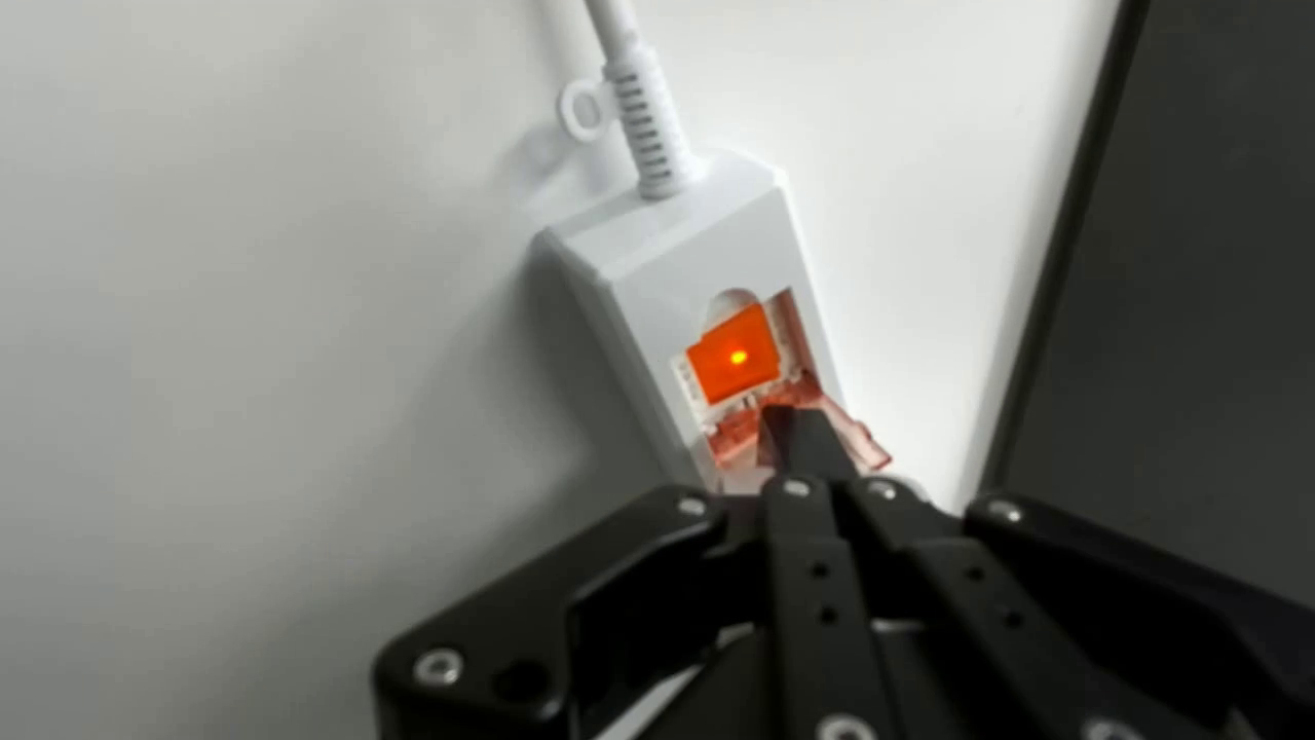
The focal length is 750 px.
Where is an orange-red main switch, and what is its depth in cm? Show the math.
Location: (733, 356)
Edges: (695, 370), (772, 338)
Size in pixels = √((772 − 695)² + (370 − 338)²) = 83 px
Physical size ≈ 2.1 cm
Distance = focal length × physical size ÷ size in pixels = 750 × 2.1 ÷ 83 = 19.0 cm
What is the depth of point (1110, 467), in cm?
34.4
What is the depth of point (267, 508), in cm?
19.7
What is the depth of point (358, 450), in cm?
20.0
